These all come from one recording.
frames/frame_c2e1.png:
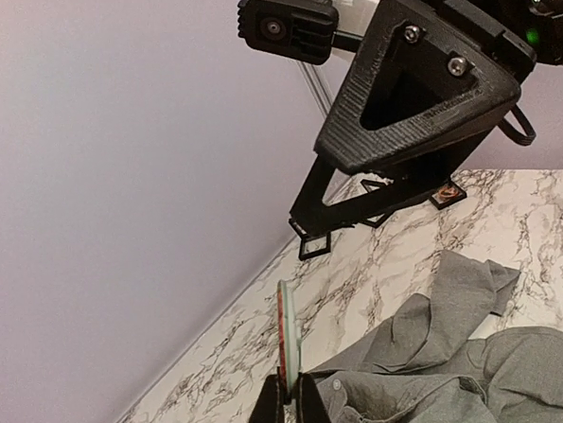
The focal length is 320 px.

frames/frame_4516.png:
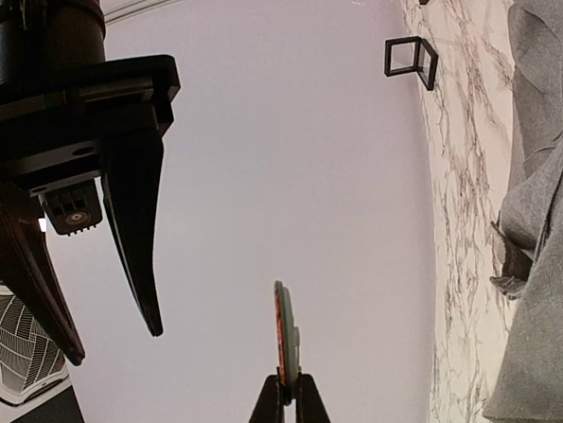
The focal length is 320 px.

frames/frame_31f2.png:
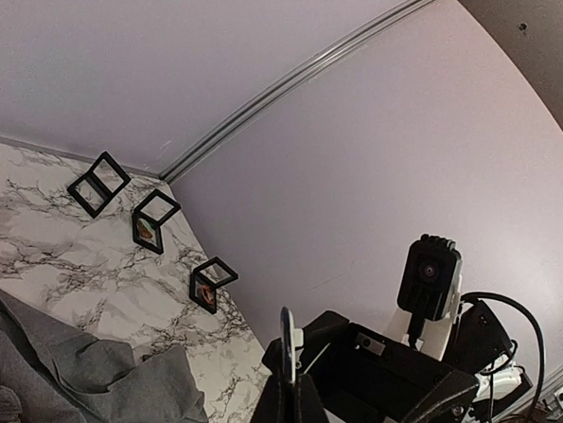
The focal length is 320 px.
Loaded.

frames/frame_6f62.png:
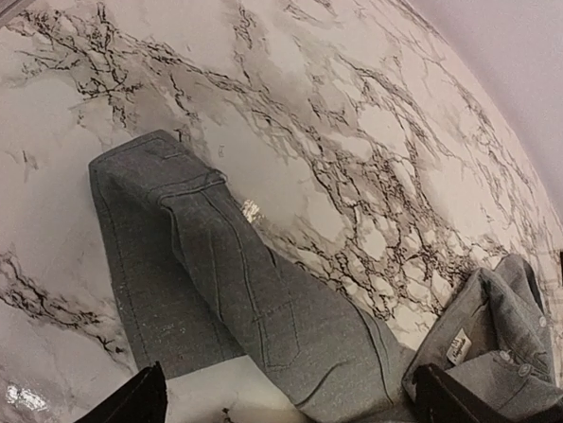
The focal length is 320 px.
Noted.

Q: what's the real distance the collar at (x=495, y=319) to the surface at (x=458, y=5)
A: 40.0 cm
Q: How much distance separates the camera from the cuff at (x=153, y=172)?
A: 14.3 cm
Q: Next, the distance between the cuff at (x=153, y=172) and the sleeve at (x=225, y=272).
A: 5.8 cm
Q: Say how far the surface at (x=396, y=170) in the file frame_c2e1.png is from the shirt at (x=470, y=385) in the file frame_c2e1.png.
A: 21.3 cm
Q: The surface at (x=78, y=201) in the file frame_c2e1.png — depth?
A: 48.2 cm
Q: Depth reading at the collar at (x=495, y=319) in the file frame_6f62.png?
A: 25.6 cm
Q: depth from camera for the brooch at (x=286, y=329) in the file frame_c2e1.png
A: 8.7 cm
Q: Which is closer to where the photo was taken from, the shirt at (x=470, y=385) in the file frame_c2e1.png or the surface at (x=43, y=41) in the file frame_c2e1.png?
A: the shirt at (x=470, y=385) in the file frame_c2e1.png
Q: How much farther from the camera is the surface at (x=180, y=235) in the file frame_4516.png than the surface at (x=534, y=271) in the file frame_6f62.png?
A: 29.0 cm
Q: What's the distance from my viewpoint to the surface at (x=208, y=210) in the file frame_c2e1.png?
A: 64.7 cm
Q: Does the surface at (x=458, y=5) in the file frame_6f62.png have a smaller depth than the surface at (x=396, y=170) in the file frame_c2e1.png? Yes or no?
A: no
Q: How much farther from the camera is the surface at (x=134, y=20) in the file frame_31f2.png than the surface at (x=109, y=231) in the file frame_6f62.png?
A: 23.9 cm
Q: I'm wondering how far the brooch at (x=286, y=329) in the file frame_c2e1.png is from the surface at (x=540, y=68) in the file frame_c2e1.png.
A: 67.5 cm
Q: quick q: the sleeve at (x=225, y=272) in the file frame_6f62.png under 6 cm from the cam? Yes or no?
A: no
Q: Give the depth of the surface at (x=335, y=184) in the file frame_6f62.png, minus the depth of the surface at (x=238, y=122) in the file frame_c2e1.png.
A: -47.6 cm
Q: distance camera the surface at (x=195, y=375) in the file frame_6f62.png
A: 14.6 cm
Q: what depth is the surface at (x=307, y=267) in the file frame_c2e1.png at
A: 64.2 cm
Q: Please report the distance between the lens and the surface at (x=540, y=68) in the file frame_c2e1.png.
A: 42.8 cm
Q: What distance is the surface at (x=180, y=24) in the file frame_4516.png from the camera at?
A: 66.5 cm
